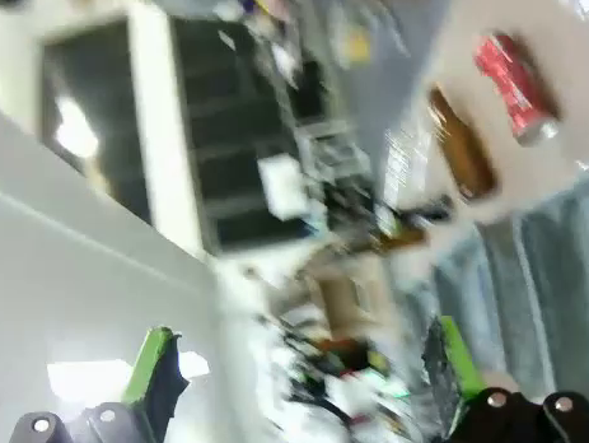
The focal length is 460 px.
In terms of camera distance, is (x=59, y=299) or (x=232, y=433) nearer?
(x=59, y=299)

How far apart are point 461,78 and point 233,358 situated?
5297 millimetres

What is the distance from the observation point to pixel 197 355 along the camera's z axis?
4.73 m

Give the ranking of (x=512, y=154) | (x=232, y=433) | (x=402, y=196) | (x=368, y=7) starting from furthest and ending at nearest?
(x=232, y=433), (x=368, y=7), (x=402, y=196), (x=512, y=154)

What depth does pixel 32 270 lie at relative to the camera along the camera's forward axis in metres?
2.25

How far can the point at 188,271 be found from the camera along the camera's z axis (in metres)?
5.19

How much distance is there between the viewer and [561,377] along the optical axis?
0.39 m

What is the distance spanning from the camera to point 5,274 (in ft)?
6.54

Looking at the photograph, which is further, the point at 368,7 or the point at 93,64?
the point at 93,64

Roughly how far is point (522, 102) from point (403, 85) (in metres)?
3.05

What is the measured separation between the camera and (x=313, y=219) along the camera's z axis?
4.71m

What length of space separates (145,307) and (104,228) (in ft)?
2.75

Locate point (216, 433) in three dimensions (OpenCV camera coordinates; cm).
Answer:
(-83.4, 230.3, 460.5)

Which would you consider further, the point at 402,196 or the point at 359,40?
the point at 359,40

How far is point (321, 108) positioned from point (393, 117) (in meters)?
1.59

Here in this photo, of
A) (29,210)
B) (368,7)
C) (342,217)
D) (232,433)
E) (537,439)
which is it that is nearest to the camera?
(537,439)

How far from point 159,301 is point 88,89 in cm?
332.7

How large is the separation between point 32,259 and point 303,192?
2.97m

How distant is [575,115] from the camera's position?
0.39m

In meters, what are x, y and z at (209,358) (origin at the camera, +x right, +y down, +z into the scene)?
(-0.982, 1.588, 5.130)

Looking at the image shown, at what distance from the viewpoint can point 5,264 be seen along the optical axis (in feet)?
6.58

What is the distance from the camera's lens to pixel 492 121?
574 mm

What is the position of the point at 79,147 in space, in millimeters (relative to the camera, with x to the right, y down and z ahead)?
(-2218, -757, 4365)
